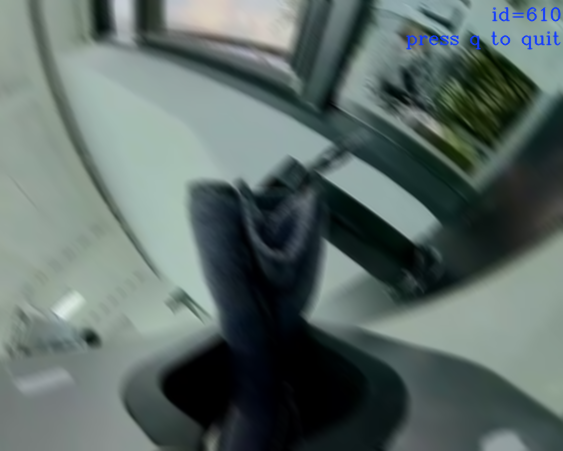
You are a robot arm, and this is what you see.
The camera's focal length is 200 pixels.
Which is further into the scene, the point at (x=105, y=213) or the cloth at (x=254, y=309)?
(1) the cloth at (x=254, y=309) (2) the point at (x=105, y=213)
2
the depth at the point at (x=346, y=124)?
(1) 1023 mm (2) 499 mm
2
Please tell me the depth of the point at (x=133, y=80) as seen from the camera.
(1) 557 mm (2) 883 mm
1
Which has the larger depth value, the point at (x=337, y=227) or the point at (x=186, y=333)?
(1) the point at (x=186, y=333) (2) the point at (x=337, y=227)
2
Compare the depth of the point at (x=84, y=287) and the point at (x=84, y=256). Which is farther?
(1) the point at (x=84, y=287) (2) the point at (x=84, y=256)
1
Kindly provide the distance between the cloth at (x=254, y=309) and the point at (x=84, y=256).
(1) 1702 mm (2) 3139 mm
2
